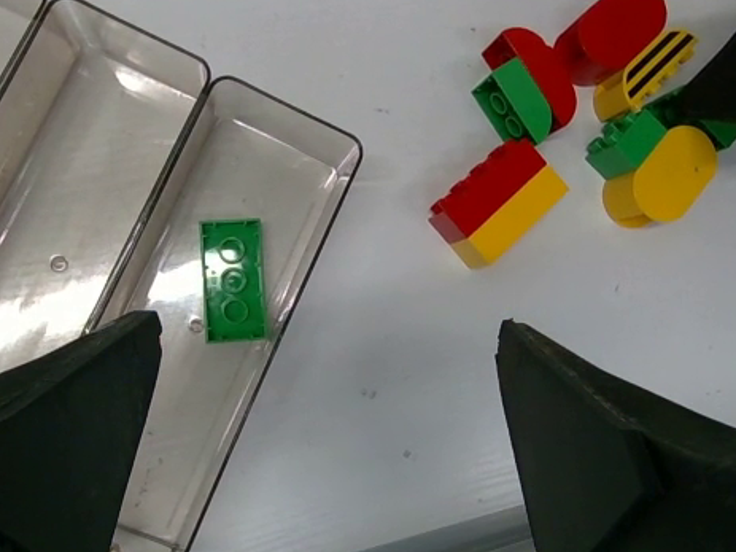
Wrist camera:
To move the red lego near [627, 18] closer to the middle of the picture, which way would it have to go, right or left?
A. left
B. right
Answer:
A.
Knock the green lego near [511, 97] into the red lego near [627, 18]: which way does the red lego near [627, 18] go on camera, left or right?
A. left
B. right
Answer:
B.
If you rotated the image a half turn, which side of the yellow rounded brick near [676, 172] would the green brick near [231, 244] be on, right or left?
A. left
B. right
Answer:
B.
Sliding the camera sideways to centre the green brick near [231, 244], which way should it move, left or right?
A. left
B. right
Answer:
A.
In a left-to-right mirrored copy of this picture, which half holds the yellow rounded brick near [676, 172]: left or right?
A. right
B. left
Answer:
B.
